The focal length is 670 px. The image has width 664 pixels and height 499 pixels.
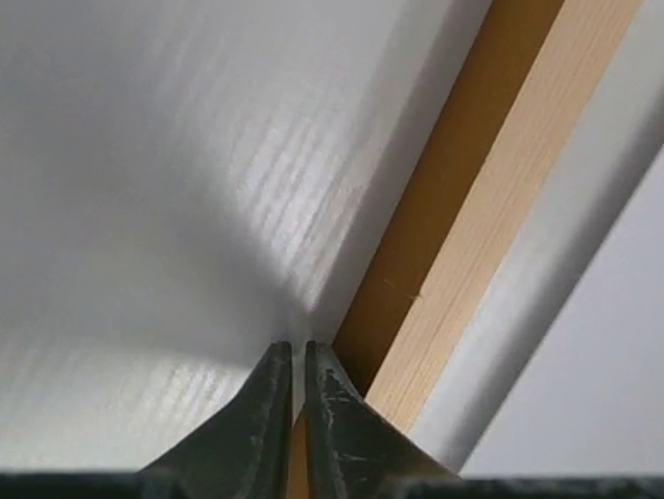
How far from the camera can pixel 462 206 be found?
13.0 cm

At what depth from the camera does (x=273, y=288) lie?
14.1 centimetres

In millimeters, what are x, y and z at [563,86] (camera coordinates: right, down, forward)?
(43, -30, 128)

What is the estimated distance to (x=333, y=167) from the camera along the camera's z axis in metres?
0.134

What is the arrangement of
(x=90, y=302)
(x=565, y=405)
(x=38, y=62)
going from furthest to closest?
1. (x=565, y=405)
2. (x=90, y=302)
3. (x=38, y=62)

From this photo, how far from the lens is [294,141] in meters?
0.129

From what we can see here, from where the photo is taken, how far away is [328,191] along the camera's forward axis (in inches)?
5.33

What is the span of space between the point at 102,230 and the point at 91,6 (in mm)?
39

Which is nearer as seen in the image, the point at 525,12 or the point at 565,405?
the point at 525,12

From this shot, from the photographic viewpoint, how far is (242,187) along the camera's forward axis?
0.423 ft

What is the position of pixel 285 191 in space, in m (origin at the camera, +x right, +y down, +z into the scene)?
(-0.009, -0.011, 0.132)

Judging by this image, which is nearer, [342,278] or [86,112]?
[86,112]

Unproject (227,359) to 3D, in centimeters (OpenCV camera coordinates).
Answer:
(-2.3, 2.4, 14.4)

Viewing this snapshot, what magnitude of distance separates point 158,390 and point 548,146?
9.4 centimetres

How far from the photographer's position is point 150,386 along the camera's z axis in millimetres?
141

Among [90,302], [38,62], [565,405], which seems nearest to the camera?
[38,62]

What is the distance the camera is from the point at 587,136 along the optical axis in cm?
15.2

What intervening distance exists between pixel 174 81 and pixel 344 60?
3.1cm

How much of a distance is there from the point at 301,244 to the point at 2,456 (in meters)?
0.077

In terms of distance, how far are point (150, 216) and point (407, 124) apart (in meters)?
0.054

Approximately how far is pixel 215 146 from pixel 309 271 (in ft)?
0.112

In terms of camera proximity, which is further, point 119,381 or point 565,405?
point 565,405

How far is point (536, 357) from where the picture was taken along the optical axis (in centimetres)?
17.7
